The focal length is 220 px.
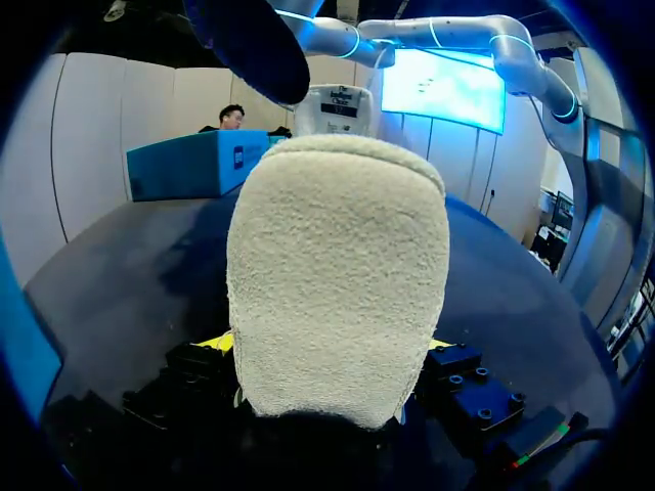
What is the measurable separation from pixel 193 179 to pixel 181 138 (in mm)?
97

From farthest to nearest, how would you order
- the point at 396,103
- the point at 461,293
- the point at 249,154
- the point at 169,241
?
the point at 396,103
the point at 249,154
the point at 169,241
the point at 461,293

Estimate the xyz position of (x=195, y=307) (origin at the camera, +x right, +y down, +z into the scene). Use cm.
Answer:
(-10.7, 4.7, 15.2)

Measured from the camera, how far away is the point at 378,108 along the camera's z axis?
5.785ft

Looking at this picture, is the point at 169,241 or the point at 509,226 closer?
the point at 169,241

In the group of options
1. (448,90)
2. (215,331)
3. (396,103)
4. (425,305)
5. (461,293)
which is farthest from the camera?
(396,103)

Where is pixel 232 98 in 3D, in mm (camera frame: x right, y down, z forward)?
(-1182, -1948, 2080)

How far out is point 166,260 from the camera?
7.96 inches

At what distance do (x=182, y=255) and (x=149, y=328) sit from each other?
0.113 m

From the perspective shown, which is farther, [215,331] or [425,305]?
[215,331]

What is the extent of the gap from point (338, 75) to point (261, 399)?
8.293ft

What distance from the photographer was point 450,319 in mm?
159

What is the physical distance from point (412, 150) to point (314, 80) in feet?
4.317

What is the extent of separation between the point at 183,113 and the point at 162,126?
1.048 ft

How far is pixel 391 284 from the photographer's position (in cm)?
5.1

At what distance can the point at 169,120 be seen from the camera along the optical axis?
153.7 cm

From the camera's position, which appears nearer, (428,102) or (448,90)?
(448,90)

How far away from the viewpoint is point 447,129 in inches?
65.68

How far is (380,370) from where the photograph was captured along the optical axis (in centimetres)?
5.4

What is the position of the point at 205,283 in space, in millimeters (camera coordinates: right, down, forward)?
(-112, 31, 178)

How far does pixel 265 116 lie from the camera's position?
2150 millimetres

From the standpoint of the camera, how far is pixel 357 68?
63.58 inches

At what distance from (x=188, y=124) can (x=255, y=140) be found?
213.5 cm
